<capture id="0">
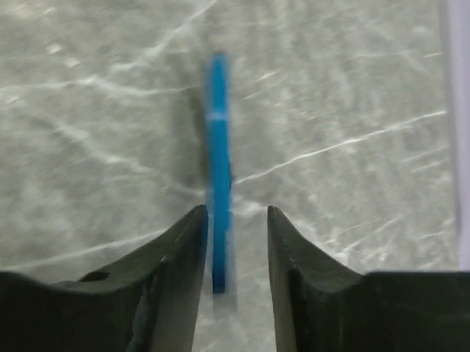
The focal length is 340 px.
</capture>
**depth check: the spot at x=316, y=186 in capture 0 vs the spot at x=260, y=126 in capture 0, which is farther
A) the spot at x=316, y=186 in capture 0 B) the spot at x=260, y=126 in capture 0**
A

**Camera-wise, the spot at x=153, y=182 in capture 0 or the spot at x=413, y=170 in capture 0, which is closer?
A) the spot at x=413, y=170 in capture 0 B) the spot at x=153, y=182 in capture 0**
B

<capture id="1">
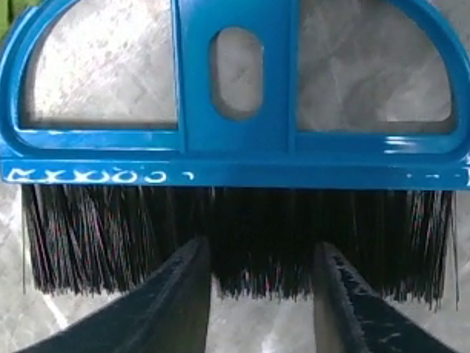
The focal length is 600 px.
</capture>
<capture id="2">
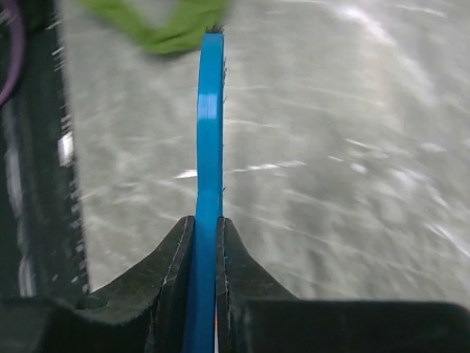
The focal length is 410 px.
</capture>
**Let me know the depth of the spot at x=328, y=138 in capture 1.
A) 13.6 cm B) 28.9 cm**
A

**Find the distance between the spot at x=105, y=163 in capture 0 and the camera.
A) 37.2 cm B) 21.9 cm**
B

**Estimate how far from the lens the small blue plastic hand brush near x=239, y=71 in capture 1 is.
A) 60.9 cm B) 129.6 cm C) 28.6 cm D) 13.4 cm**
D

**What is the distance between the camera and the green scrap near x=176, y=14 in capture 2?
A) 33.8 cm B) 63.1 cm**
A

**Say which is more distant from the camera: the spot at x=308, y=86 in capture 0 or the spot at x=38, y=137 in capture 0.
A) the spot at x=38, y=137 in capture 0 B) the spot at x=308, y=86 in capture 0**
B

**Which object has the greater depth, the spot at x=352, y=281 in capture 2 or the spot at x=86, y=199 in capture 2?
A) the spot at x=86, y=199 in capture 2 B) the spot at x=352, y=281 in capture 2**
A

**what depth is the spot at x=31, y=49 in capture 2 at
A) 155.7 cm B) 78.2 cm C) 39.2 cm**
C

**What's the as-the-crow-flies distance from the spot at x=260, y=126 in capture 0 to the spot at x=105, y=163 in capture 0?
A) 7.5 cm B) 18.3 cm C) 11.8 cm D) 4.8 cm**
C

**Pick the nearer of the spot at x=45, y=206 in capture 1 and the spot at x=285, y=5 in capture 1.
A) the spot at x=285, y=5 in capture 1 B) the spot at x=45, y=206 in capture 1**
A

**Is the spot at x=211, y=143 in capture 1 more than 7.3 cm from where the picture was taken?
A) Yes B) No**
A

